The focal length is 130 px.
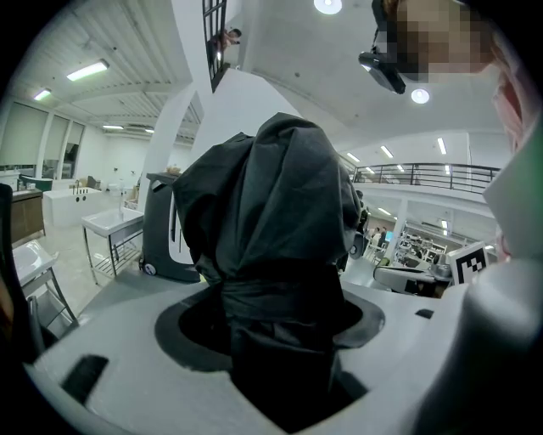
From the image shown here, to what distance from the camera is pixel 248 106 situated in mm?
2099

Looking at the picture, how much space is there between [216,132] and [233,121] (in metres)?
0.397

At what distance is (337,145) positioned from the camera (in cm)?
685.6

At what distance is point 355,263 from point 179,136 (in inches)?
277.64

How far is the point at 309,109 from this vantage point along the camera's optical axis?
5.168 meters

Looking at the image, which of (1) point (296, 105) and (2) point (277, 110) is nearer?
(2) point (277, 110)

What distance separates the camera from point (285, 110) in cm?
231.8

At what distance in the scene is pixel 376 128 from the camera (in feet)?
14.149

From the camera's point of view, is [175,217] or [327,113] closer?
[175,217]

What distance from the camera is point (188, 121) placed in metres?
2.608

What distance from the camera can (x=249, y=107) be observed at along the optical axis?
82.98 inches

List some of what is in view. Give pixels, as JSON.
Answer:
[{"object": "umbrella", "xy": [271, 196]}]

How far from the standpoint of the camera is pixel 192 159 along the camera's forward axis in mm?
2075

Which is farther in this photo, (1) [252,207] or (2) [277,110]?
(2) [277,110]

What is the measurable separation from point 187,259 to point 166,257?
217 mm

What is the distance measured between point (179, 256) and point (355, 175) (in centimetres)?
716.3

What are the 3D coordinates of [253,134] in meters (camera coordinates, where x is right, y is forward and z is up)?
(-0.376, 2.264, 1.628)

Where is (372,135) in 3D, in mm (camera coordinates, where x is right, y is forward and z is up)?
(4975, 4801, 4078)
